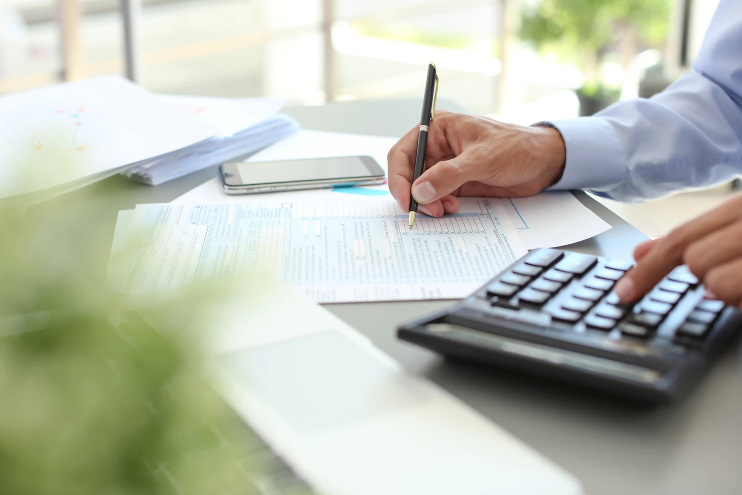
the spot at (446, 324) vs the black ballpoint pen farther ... black ballpoint pen
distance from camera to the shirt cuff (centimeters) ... 89.8
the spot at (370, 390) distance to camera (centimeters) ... 59.9
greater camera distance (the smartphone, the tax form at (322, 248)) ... smartphone
